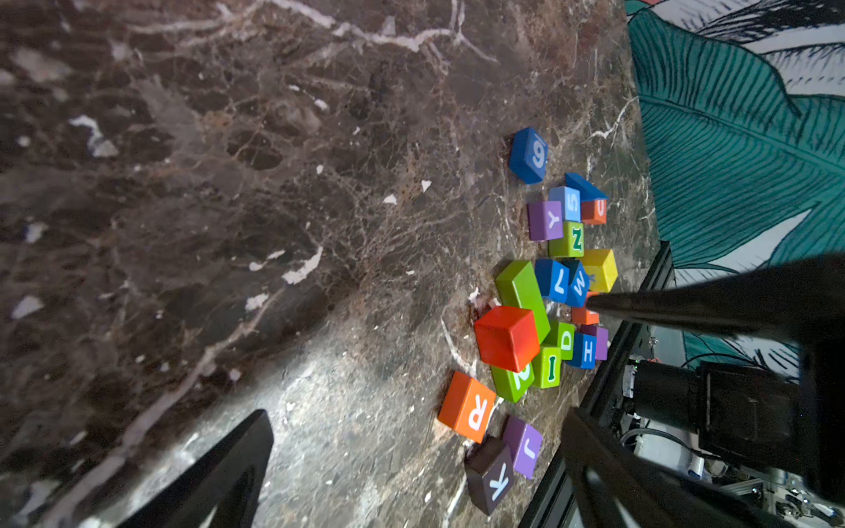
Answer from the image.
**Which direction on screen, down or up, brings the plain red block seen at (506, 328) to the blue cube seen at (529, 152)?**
Up.

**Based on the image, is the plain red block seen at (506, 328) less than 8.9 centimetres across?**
Yes.

